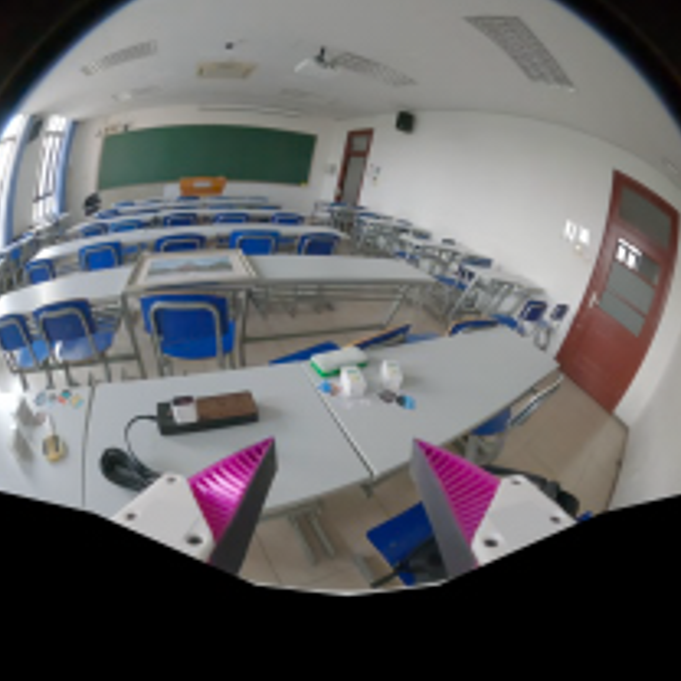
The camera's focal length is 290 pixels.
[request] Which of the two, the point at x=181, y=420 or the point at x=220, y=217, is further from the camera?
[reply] the point at x=220, y=217
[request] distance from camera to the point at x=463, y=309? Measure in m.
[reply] 3.68 m
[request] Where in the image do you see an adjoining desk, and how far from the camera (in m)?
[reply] x=473, y=381, 0.89 m
